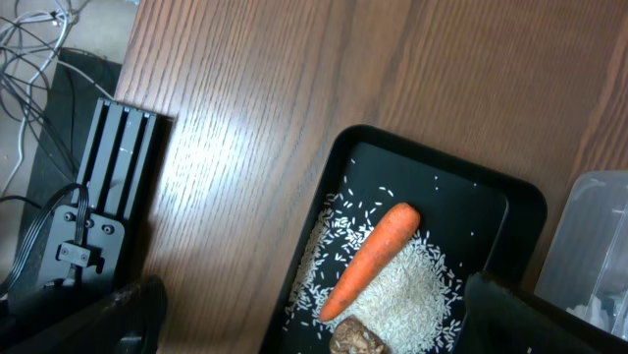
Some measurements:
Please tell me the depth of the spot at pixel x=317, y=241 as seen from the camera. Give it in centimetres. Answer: Estimated at 30.6 centimetres.
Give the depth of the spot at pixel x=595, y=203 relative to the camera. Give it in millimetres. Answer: Roughly 272 millimetres from the viewpoint.
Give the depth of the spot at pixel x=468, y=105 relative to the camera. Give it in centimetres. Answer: 29.6 centimetres, roughly.
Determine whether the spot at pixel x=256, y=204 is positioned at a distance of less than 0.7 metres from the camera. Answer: Yes
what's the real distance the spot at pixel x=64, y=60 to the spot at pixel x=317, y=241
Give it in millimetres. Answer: It comes to 1236 millimetres.
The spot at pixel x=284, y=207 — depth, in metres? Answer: I'd say 0.308 metres.
